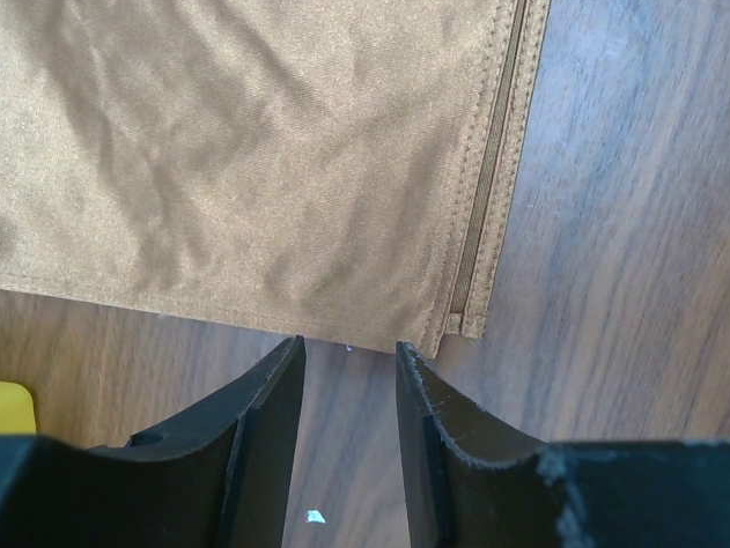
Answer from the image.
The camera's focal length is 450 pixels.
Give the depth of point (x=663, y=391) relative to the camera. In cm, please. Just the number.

16.2

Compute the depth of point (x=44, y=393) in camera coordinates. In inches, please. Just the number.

8.0

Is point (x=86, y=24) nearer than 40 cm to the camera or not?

Yes.

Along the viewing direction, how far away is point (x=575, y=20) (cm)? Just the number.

14.2

